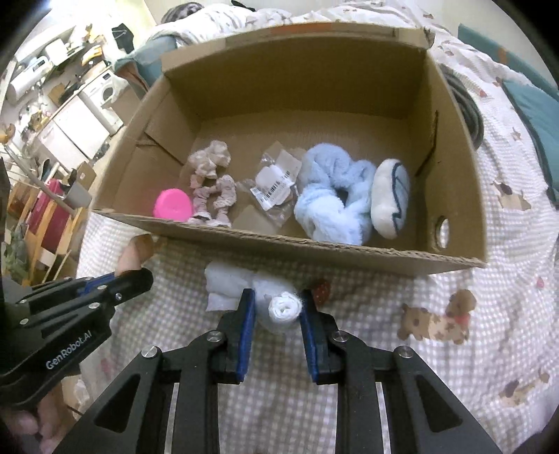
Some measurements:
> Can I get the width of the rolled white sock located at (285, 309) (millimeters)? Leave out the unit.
17
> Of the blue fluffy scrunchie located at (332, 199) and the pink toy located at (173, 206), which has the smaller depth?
blue fluffy scrunchie
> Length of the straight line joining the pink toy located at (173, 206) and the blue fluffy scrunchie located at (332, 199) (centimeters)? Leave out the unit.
15.4
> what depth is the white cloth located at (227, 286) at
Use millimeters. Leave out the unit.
129
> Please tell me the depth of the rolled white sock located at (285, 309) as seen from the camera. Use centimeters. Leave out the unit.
10.2
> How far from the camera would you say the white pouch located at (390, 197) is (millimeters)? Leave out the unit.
135
